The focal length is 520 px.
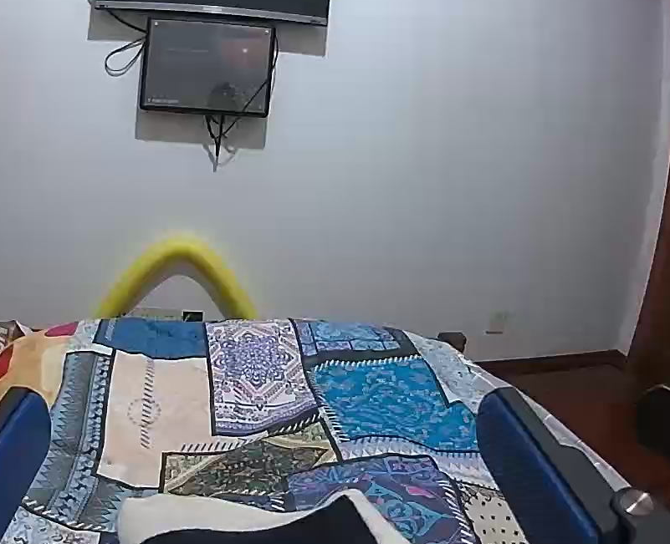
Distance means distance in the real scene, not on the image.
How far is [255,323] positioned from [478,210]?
1.23 meters

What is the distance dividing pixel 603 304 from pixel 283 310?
1607 mm

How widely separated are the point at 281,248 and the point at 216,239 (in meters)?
0.23

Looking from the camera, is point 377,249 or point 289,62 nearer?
point 289,62

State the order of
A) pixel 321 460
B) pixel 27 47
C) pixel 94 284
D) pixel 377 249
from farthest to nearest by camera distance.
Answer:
1. pixel 377 249
2. pixel 94 284
3. pixel 27 47
4. pixel 321 460

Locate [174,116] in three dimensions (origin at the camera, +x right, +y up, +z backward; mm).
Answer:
(-504, 497, -1530)

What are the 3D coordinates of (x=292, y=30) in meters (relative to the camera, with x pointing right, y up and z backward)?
(-0.123, 0.788, -1.549)

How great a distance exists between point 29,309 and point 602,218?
7.908 feet

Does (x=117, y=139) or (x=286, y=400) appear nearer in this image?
(x=286, y=400)

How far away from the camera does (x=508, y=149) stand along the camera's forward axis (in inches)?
74.93

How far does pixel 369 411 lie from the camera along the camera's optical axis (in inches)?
30.63

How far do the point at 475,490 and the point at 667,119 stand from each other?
2.34m

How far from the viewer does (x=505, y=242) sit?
202.1 cm

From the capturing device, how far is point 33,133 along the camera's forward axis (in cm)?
141.0

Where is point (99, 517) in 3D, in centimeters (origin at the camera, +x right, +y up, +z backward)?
(-26.4, -29.4, -50.7)

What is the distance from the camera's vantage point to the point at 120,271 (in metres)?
1.62

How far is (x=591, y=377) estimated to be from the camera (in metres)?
2.27

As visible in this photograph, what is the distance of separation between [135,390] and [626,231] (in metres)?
2.32

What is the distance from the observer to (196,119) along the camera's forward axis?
1552mm

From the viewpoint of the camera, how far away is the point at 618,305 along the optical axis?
2.36 m

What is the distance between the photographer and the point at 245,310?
174.7 centimetres

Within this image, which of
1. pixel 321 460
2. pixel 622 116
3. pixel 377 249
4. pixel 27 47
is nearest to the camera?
pixel 321 460

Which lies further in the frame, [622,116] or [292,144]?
[622,116]
